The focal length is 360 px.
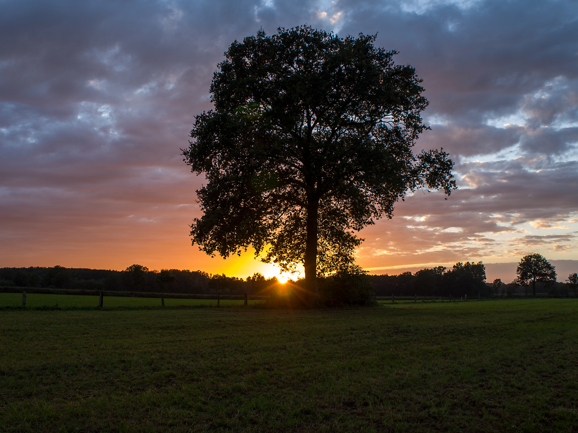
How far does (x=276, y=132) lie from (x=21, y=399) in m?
20.3

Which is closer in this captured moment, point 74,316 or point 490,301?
point 74,316

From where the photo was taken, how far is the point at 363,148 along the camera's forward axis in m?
22.0

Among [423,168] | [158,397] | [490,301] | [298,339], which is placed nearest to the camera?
[158,397]

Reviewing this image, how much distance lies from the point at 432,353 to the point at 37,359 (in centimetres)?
842

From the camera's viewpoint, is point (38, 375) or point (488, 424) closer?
point (488, 424)

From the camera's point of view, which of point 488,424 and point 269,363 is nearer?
point 488,424

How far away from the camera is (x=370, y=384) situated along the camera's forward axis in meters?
5.93

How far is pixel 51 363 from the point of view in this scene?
22.4 ft

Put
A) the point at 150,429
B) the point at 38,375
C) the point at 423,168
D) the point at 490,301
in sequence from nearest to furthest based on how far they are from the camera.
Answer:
the point at 150,429 < the point at 38,375 < the point at 423,168 < the point at 490,301

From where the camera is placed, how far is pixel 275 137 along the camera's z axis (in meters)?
23.0

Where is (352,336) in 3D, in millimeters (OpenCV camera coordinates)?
(1849, 3513, 10623)

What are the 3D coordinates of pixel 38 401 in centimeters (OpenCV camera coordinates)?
(-346, 255, 487)

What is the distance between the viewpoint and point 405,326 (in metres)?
13.3

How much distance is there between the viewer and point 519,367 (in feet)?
23.6

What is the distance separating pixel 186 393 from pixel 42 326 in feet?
32.0

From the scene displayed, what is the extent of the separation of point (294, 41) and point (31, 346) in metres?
23.4

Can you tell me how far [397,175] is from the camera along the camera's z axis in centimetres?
2233

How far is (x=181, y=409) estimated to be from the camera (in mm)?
4722

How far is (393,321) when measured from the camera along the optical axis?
15186 millimetres

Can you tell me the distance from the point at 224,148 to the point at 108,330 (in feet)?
48.4

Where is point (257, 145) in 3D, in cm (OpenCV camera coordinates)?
(-196, -436, 2200)

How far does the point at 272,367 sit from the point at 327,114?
66.1ft
